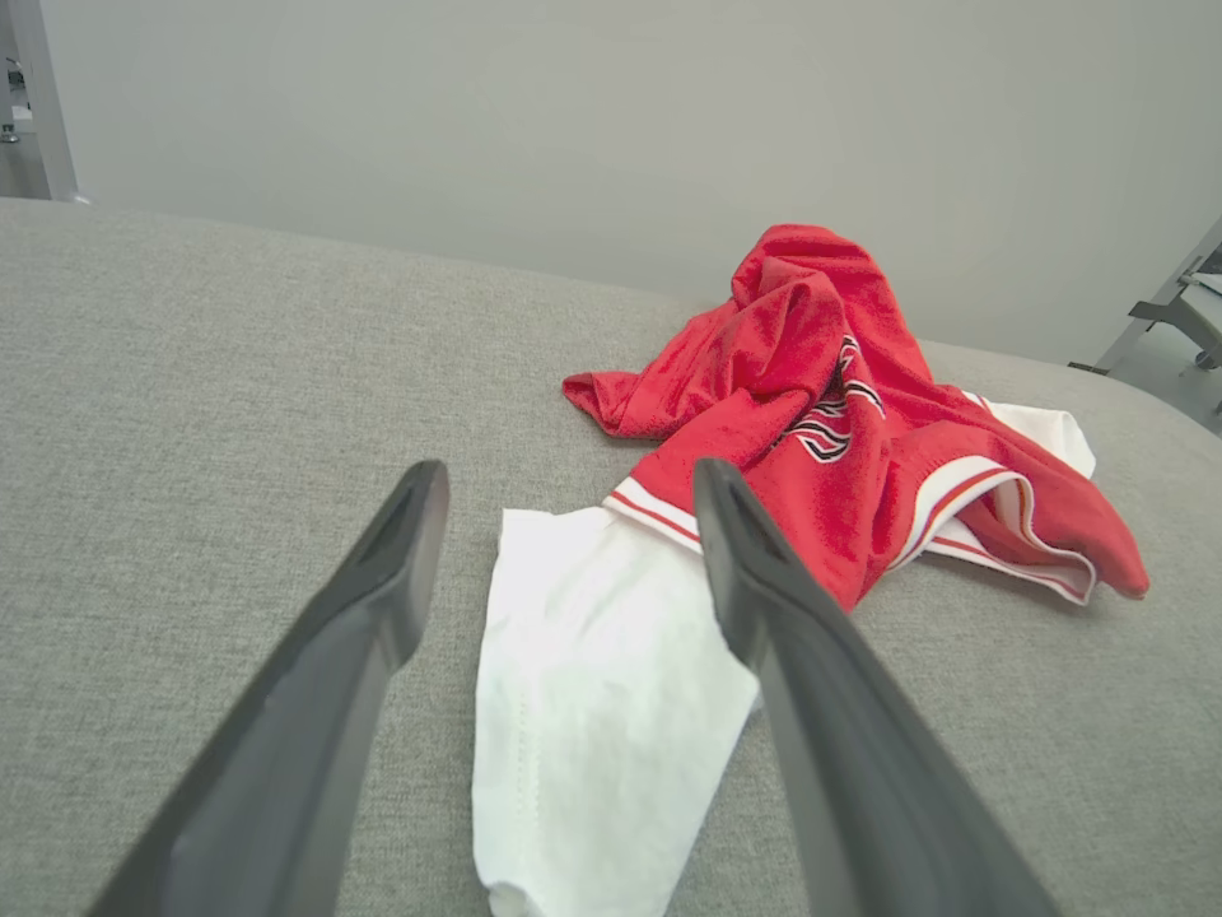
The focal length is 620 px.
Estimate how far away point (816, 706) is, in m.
0.066
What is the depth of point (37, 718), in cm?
15.2
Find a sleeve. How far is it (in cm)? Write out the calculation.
Position in the image: (597, 688)
Edges: (475, 709), (746, 719)
Apparent span = √((746 − 475)² + (719 − 709)²) = 271 px
Physical span ≈ 7.2 cm
Distance from the camera = focal length × physical span ÷ apparent span = 620 × 7.2 ÷ 271 = 16.5 cm
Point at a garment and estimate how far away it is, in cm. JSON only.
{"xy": [814, 408], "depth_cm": 28.7}
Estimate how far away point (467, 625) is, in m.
0.197
